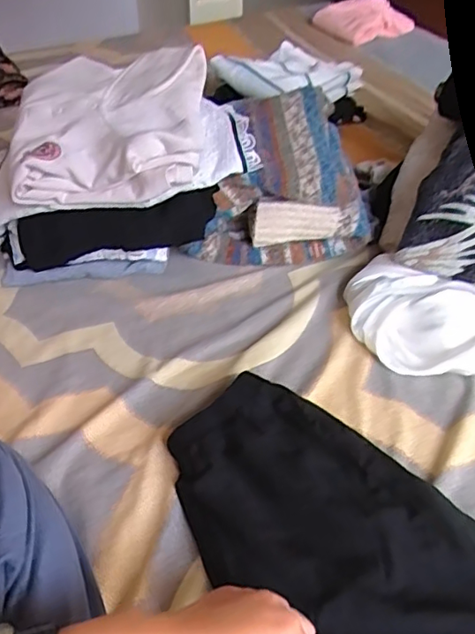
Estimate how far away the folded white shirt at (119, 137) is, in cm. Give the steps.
Opposite edges: (10, 141), (203, 141)
True span ≈ 24.8 cm
Span in the image = 203 - 10 = 193 px
Focal length ≈ 580 px
Depth = focal length * true span / span in the image = 580 * 24.8 / 193 = 74.5 cm
